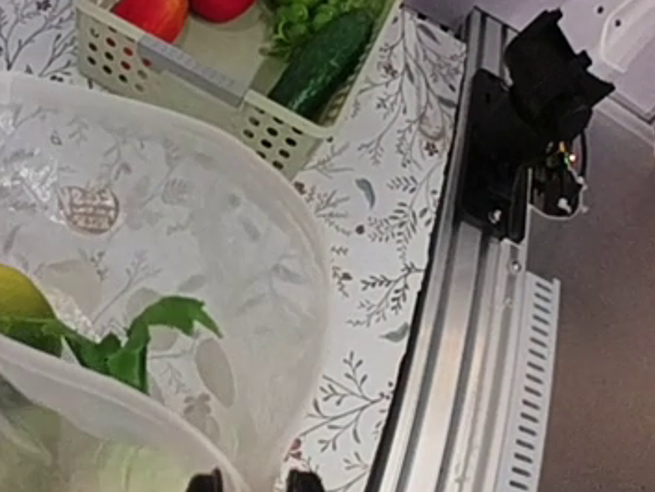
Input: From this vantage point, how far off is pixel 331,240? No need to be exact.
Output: about 47 cm
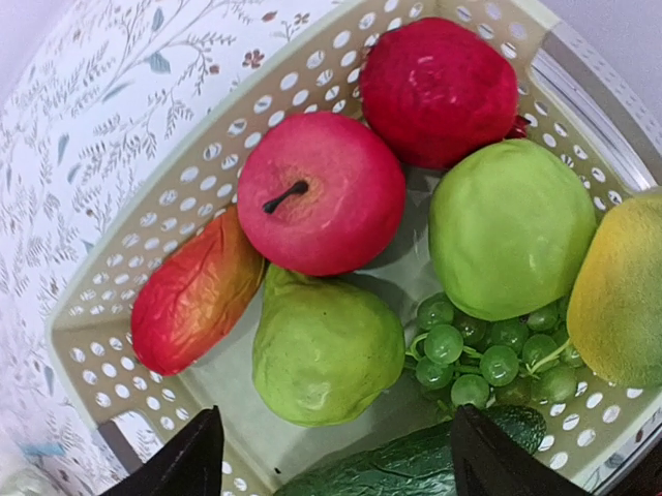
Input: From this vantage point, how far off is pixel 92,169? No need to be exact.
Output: about 25 cm
